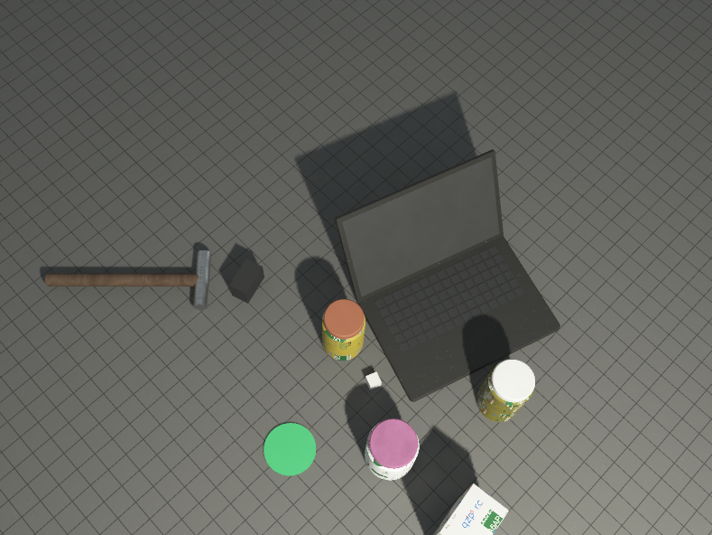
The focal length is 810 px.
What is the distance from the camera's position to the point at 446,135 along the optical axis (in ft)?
5.478

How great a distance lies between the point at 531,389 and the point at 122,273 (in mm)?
767

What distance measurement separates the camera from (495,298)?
1.510 meters

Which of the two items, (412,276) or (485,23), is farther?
(485,23)

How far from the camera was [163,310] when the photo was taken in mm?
1493

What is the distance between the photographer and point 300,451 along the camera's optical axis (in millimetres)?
1390

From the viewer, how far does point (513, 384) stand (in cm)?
130.9

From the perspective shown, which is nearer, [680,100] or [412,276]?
[412,276]

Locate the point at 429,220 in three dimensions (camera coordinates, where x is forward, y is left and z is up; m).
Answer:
(1.465, -0.133, 0.084)

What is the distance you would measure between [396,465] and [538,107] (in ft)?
2.756

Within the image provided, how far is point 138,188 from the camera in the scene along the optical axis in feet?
5.238

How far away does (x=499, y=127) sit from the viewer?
1.681 metres

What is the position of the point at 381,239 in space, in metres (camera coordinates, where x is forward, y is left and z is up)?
(1.441, -0.045, 0.049)

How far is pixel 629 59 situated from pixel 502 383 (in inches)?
34.18

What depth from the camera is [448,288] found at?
59.61 inches

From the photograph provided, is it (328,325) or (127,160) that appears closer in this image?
(328,325)

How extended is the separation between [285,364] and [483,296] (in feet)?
1.276
